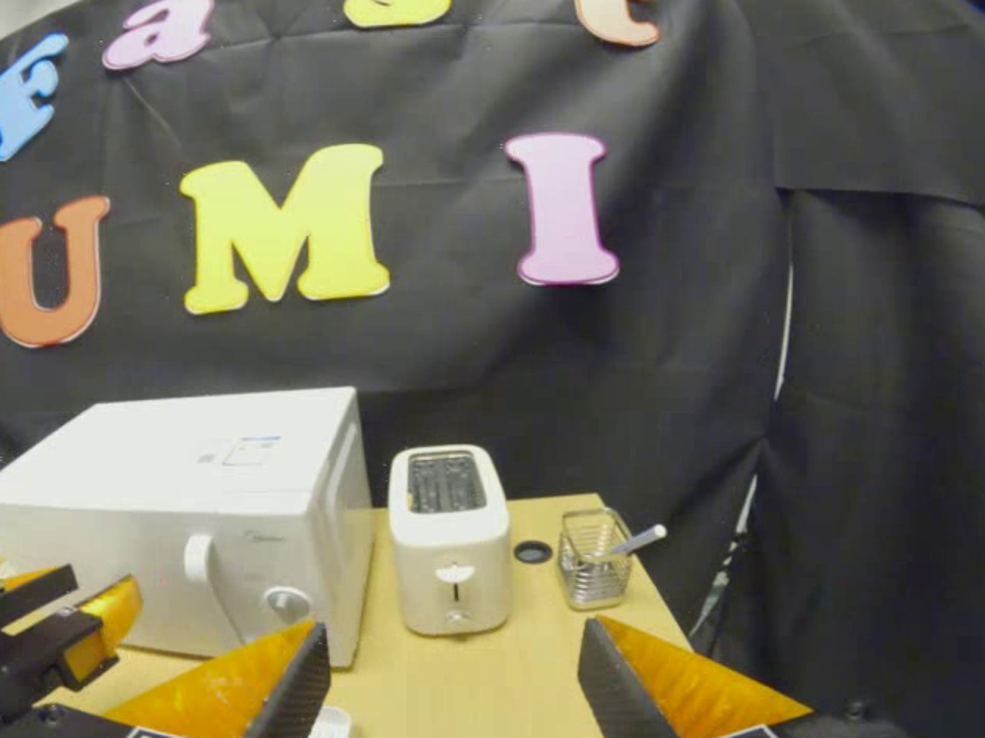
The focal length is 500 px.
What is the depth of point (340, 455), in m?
0.534
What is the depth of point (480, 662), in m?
0.495
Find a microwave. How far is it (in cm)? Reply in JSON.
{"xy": [199, 491], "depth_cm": 40.4}
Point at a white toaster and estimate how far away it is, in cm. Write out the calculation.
Position in the image: (449, 504)
Opposite edges: (395, 544), (509, 534)
Span in pixels = sqrt((509 - 395)^2 + (544 - 534)^2) = 114 px
True span: about 11.5 cm
Distance = focal length * true span / span in pixels = 500 * 11.5 / 114 = 50.4 cm
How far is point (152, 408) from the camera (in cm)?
64.3
